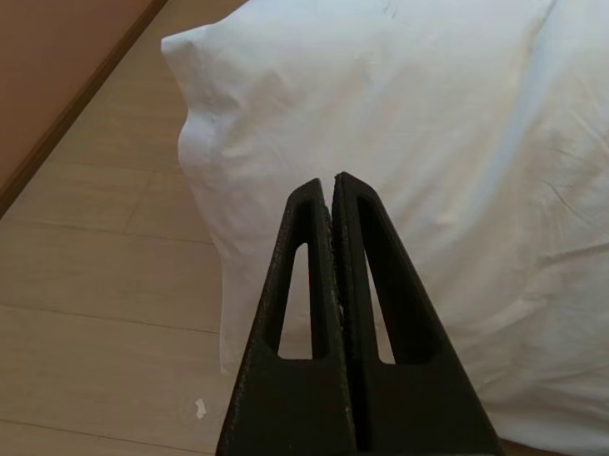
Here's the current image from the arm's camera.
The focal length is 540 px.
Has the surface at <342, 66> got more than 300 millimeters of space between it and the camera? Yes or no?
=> Yes
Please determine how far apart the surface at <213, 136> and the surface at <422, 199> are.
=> 193 millimeters
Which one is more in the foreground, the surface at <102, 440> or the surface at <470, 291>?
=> The surface at <470, 291>
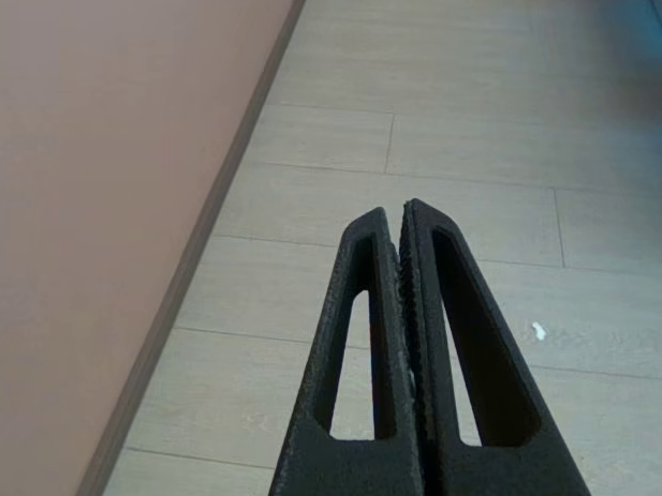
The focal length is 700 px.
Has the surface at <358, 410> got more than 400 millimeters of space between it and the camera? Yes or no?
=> Yes
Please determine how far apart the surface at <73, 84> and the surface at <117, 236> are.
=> 194 millimeters
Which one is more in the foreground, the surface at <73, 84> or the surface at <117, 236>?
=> The surface at <73, 84>
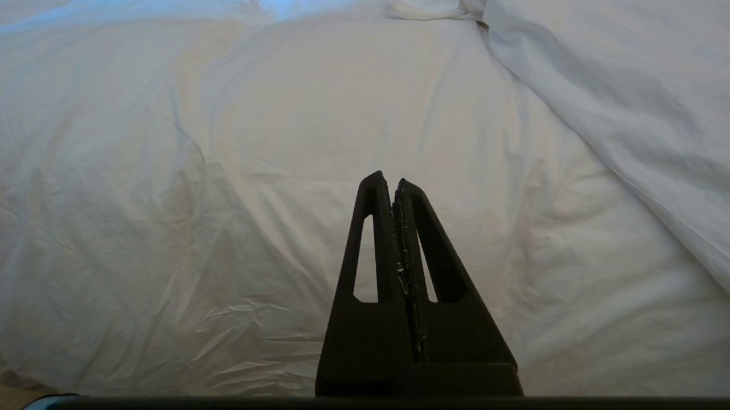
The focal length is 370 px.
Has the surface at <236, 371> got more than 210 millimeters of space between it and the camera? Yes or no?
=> Yes
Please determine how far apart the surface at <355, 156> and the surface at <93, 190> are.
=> 256 millimeters
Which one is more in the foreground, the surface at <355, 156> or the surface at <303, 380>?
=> The surface at <355, 156>
